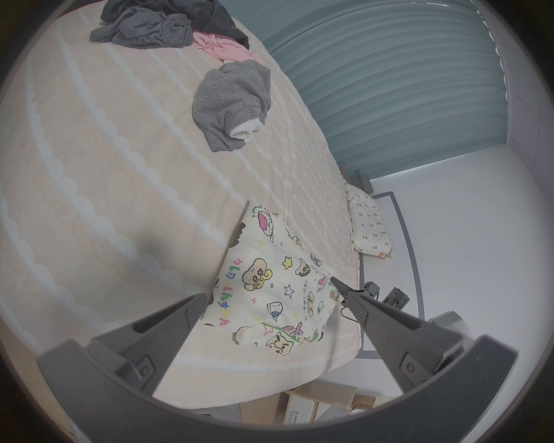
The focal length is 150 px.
Q: Give an estimate of the distance between the point at <362, 232> and the point at <308, 343>.
1) 151.3 cm
2) 91.6 cm
A: 2
Q: Is the point at <316, 152> in excess of 100 cm from the lens?
1) Yes
2) No
A: 2
Q: how far behind the point at <332, 353>, depth-wise, is the point at <362, 232>?
1) 27.3 cm
2) 58.3 cm
3) 124.6 cm
A: 2
Q: Given the point at <284, 201> and the point at <265, 330>, return the one closer to the camera.
1) the point at <284, 201>
2) the point at <265, 330>
A: 2
